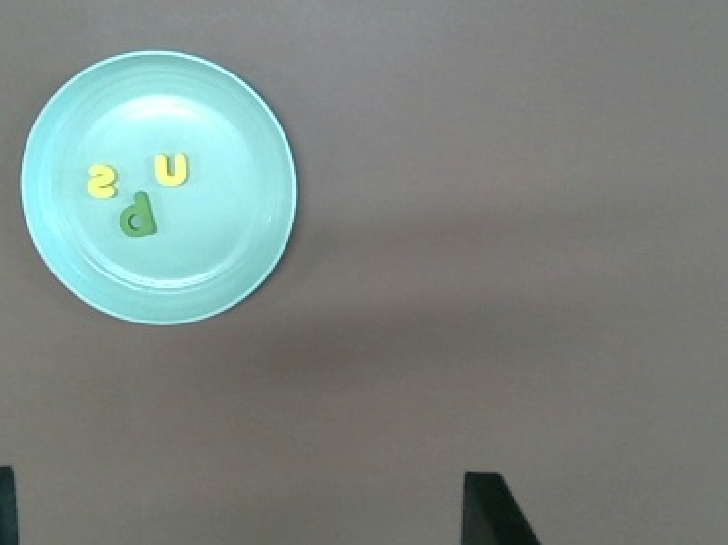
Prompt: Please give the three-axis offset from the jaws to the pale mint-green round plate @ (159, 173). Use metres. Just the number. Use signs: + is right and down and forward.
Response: [-0.086, -0.044, 0.405]

